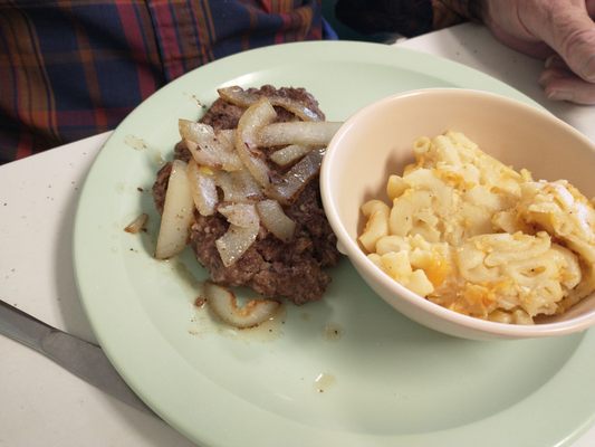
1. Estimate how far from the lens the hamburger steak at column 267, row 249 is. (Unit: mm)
391 mm
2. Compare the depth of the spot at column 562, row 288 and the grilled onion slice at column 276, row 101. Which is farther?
the grilled onion slice at column 276, row 101
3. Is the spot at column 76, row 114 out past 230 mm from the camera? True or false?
true
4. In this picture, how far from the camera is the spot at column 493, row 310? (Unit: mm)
347 mm
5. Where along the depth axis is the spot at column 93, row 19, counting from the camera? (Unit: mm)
480 mm
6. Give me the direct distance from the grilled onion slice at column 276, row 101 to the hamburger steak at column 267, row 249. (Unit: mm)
85 mm
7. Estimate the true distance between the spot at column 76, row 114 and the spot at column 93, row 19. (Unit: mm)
69 mm
